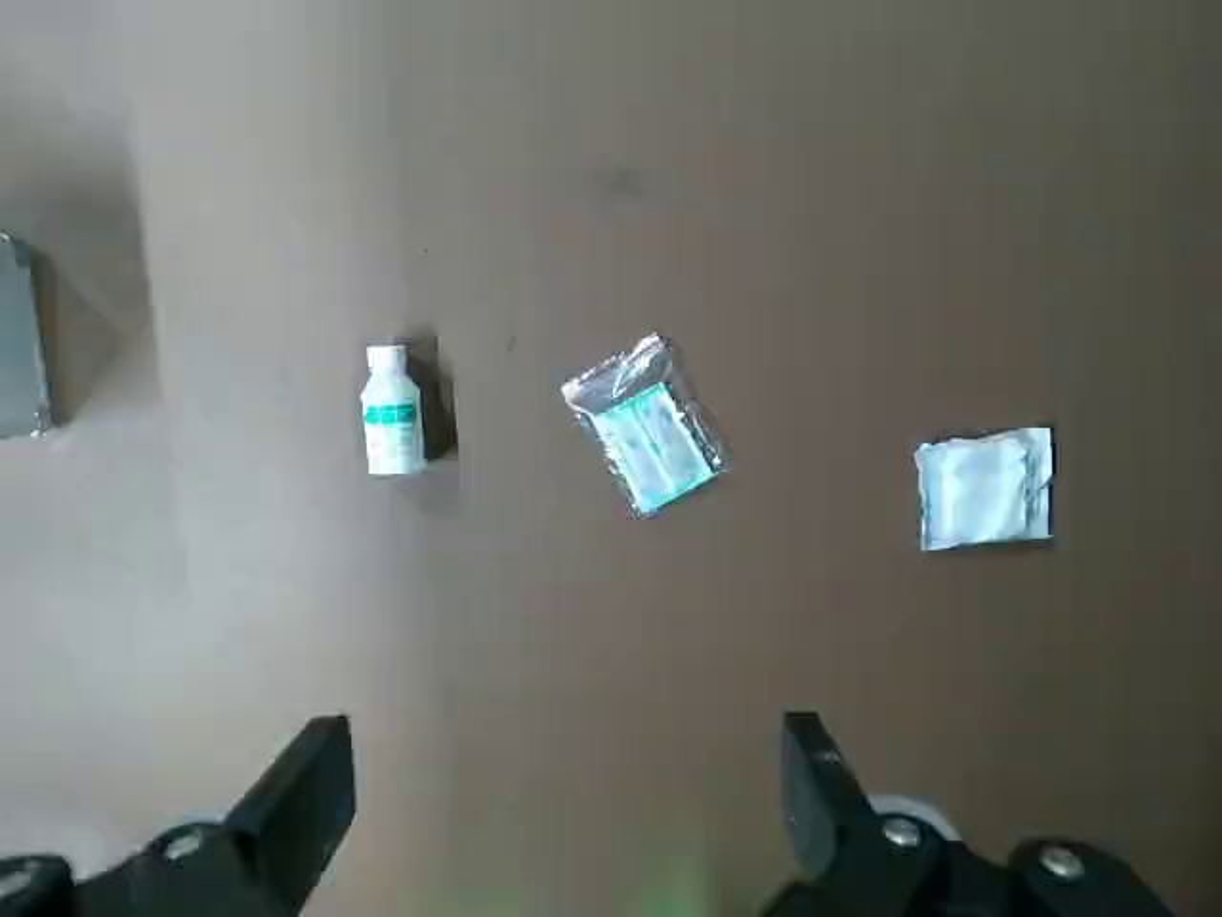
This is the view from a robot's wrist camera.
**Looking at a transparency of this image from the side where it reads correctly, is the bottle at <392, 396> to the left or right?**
Left

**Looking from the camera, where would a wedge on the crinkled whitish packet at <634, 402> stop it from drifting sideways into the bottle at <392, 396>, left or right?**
Left

